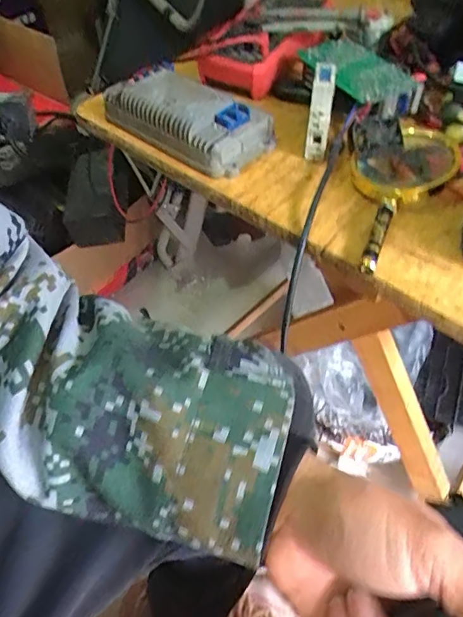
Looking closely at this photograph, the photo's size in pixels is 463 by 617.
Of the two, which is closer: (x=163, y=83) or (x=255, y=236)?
(x=163, y=83)

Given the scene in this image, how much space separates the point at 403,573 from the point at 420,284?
0.702 feet

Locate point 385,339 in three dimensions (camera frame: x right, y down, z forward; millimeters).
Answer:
(182, 36, 582)

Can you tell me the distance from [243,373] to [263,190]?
0.673 feet

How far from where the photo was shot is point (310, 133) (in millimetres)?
446

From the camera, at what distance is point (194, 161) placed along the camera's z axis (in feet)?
1.452

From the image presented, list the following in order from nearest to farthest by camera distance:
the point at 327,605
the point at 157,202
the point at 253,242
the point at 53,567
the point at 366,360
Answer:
the point at 327,605 < the point at 53,567 < the point at 366,360 < the point at 157,202 < the point at 253,242

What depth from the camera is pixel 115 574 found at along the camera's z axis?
0.321 meters

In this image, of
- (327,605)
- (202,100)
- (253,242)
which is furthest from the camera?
(253,242)

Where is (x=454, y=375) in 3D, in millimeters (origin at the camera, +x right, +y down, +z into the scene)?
(359, 108, 794)

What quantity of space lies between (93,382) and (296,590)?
5.89 inches

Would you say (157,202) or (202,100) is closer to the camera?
(202,100)

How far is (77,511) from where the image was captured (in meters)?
0.291

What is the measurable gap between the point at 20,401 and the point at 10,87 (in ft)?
3.081

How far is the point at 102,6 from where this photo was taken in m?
1.063

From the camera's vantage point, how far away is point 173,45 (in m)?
0.766

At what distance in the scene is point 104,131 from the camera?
1.653 ft

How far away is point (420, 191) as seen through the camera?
1.350 ft

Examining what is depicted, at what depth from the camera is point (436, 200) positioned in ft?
1.416

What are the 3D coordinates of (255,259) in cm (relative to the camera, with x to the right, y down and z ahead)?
(5.6, -11.5, 115.8)

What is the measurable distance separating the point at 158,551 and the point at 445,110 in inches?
18.93

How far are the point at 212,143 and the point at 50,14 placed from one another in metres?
1.374

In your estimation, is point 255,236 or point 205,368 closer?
point 205,368
